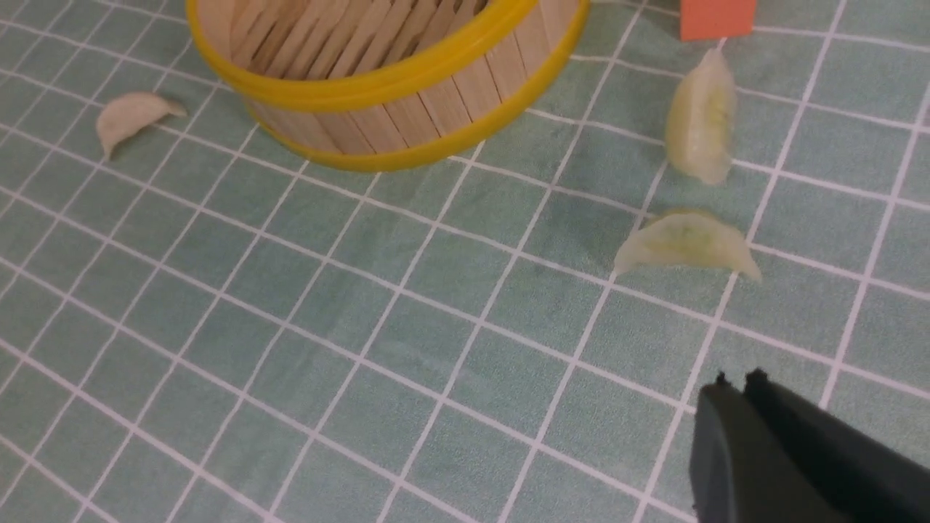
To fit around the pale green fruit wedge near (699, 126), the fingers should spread 3.0 cm.
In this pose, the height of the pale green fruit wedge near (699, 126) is 3.1 cm.
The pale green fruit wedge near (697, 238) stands 2.9 cm high.
